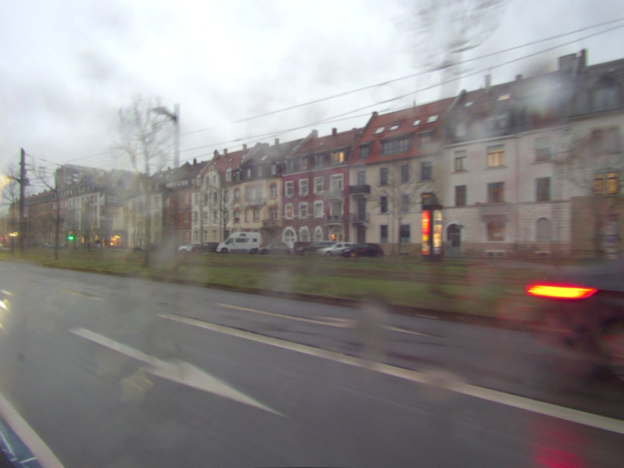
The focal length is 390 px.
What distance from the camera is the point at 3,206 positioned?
110 feet

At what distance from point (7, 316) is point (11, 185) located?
33.5m

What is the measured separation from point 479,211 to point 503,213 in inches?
84.2

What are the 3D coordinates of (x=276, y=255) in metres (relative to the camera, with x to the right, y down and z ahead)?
(-4.01, 2.35, 43.70)

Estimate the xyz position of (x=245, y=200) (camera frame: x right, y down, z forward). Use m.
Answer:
(-10.57, -5.17, 61.87)

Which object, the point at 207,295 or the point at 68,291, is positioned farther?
the point at 68,291

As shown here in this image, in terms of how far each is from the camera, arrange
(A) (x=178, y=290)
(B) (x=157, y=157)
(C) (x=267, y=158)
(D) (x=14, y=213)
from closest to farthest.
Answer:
(A) (x=178, y=290) → (B) (x=157, y=157) → (D) (x=14, y=213) → (C) (x=267, y=158)

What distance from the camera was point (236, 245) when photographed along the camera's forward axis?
4783cm

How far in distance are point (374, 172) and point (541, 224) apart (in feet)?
60.5

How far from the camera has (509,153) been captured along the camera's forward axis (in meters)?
37.0

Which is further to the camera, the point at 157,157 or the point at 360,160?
the point at 360,160

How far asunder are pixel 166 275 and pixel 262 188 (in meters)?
45.6

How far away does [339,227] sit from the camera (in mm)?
49608

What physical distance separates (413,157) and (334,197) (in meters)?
11.1

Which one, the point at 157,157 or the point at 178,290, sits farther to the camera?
the point at 157,157

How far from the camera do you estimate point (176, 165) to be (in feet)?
47.9

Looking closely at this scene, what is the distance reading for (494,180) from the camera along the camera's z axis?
124 ft

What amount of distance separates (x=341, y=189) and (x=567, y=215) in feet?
80.1

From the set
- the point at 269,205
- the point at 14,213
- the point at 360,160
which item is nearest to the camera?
the point at 14,213

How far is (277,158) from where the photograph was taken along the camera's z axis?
6224cm

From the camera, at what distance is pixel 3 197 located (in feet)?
111

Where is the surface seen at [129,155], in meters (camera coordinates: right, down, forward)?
(-8.11, -3.36, 17.10)

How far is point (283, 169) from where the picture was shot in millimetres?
56999
